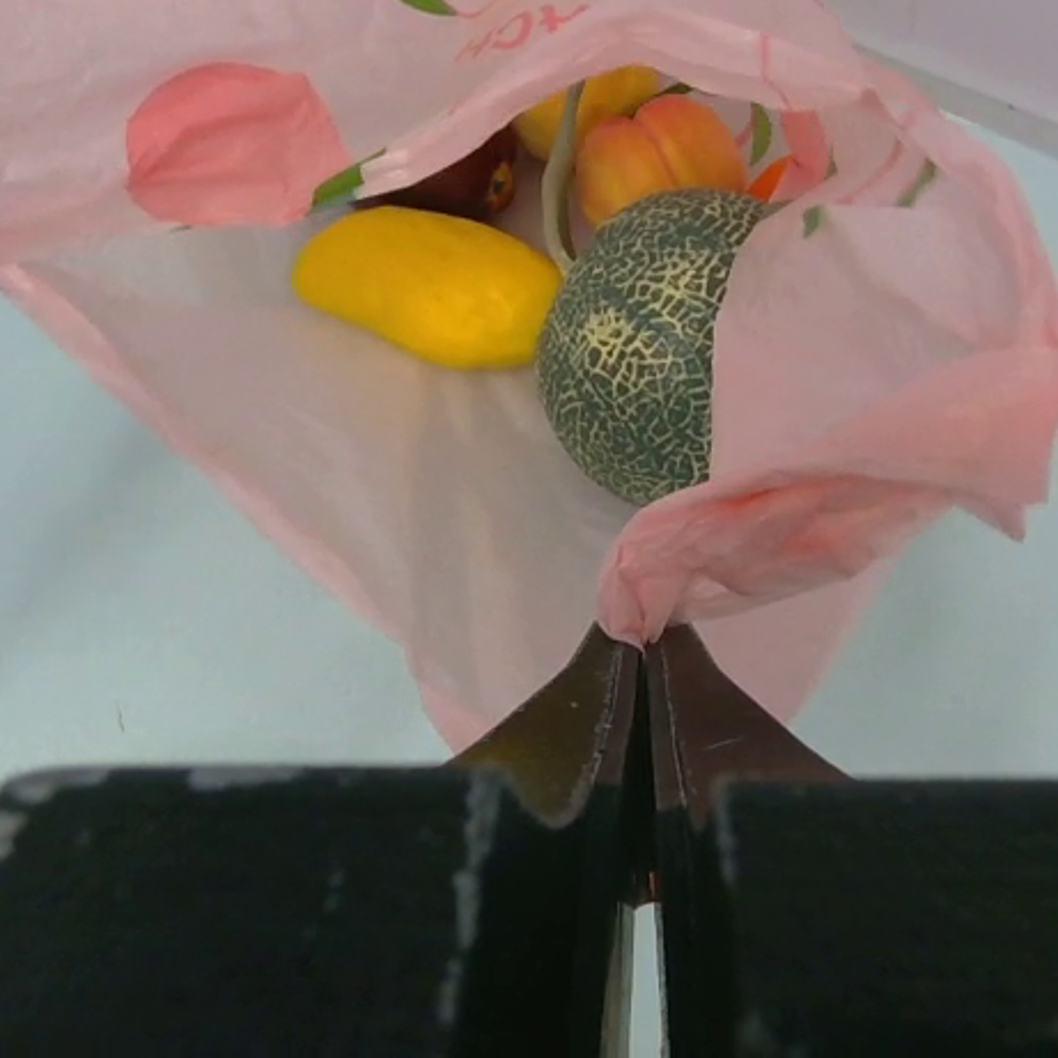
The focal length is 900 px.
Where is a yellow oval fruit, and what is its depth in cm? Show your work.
Location: (430, 285)
Edges: (400, 346), (450, 216)
Apparent size = √((450 - 400)² + (346 - 216)²) = 139 px
True size ≈ 5.8 cm
Distance from the camera = focal length · true size / apparent size = 900 · 5.8 / 139 = 37.6 cm
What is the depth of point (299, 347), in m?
0.384
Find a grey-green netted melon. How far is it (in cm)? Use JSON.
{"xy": [646, 375], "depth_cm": 28.5}
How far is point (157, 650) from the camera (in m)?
0.365
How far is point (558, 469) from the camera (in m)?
0.381
